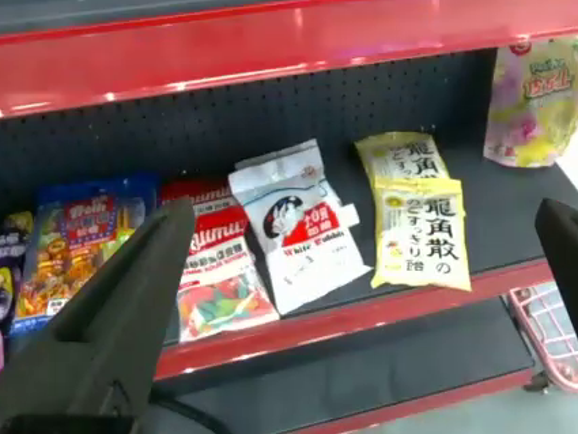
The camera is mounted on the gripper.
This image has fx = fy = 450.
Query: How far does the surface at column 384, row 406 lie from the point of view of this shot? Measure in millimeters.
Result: It's 880 mm away.
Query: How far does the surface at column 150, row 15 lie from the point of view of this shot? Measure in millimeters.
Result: It's 255 mm away.
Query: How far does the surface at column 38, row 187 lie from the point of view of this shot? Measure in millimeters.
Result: It's 710 mm away.
